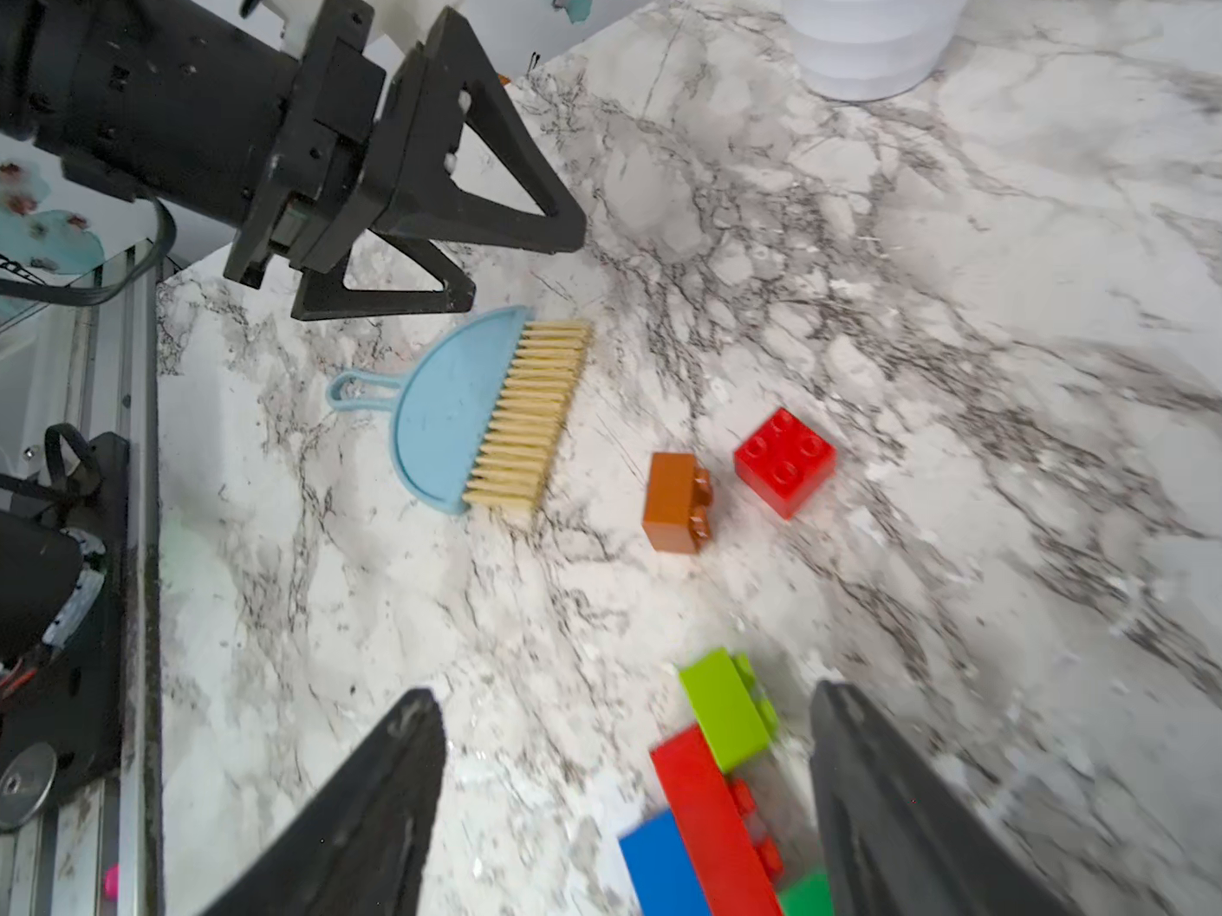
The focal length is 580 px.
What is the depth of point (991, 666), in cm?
21.0
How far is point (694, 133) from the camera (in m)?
0.408
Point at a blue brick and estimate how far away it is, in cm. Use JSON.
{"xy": [665, 865], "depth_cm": 18.0}
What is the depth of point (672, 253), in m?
0.354
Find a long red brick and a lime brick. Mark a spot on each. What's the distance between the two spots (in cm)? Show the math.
Long red brick: pixel (713, 820), depth ≈ 18.3 cm
Lime brick: pixel (722, 709), depth ≈ 19.6 cm
Offset in the image plane ≈ 2.6 cm
Depth offset = 19.6 − 18.3 = 1.3 cm
Distance = √(offset in the image plane² + depth offset²) = √(2.6² + 1.3²) = 2.9 cm
